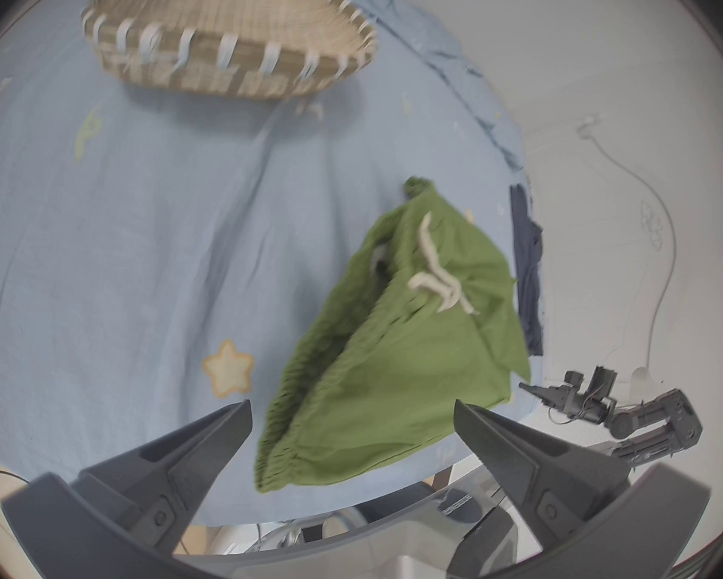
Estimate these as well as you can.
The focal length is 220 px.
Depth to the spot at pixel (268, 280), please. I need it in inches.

6.1 in.

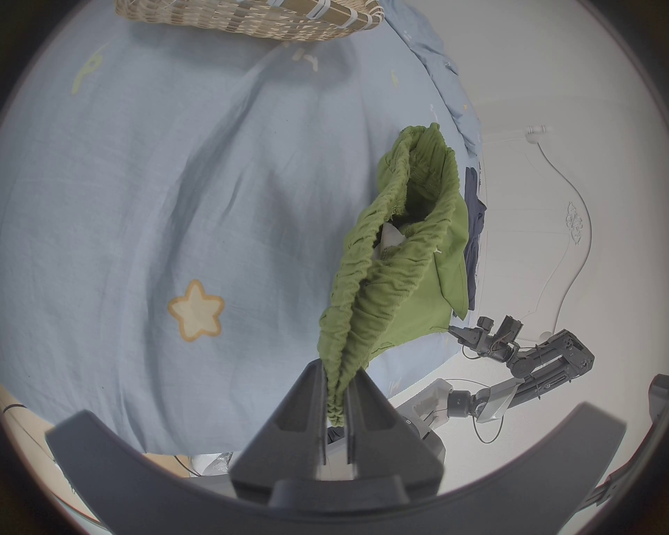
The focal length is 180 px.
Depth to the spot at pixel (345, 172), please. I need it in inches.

6.5 in.

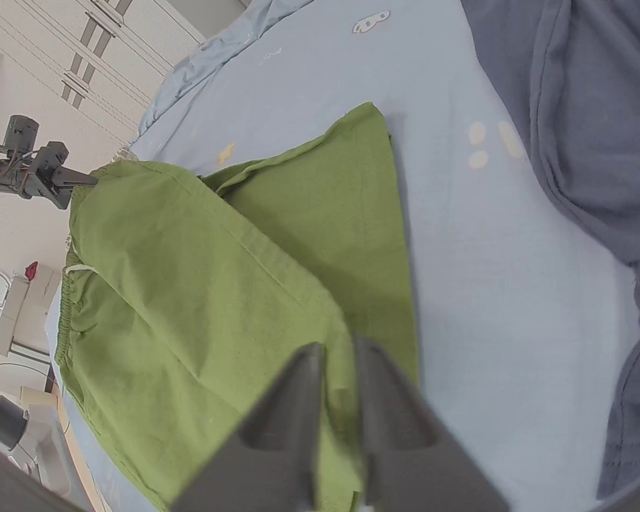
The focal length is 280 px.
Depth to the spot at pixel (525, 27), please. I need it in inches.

4.4 in.

